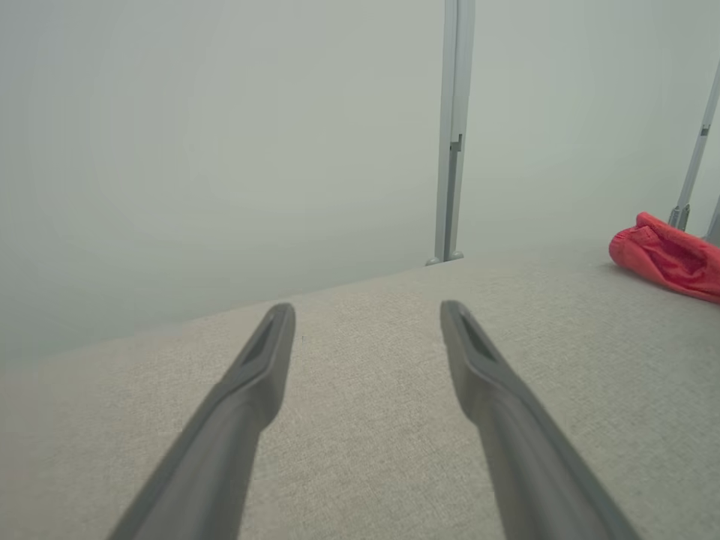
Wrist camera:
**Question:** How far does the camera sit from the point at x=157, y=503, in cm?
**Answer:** 5.1 centimeters

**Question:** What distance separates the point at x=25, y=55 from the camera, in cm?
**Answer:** 46.2 centimeters

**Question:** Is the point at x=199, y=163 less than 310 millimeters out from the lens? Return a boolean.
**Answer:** false

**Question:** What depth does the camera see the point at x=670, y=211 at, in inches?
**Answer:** 45.9 inches

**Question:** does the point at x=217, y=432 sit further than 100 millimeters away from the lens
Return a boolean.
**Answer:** false

